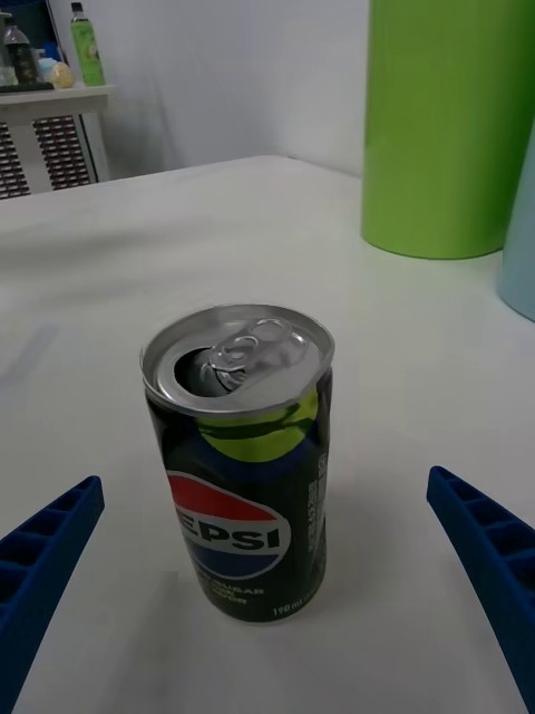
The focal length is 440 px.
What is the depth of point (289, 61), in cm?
73.5
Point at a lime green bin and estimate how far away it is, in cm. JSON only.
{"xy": [450, 117], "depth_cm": 34.2}
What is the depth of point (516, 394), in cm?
24.9
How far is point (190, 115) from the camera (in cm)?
117.5
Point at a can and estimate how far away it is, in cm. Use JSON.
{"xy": [240, 422], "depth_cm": 9.9}
